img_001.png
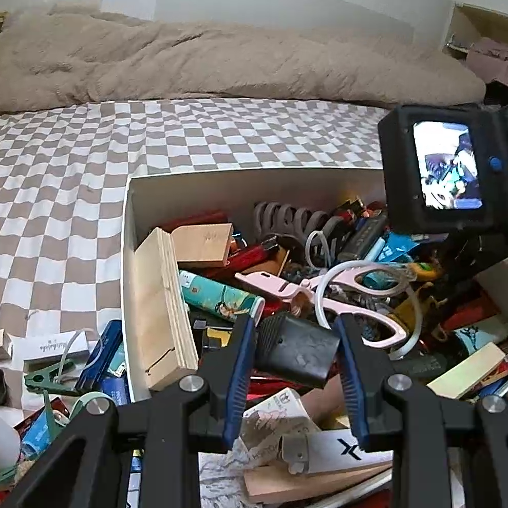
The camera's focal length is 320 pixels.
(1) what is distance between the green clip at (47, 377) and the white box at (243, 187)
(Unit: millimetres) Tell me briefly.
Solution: approx 248 millimeters
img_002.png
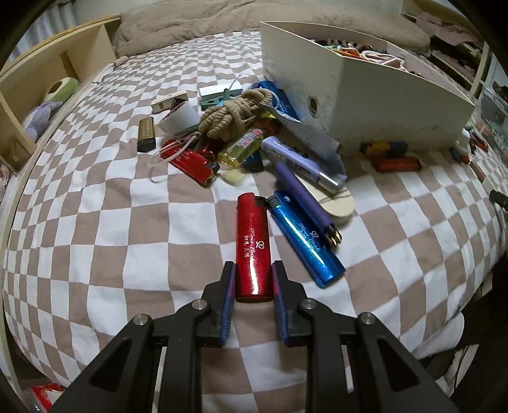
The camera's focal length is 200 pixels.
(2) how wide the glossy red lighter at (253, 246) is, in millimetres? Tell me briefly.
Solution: Just about 22 millimeters.
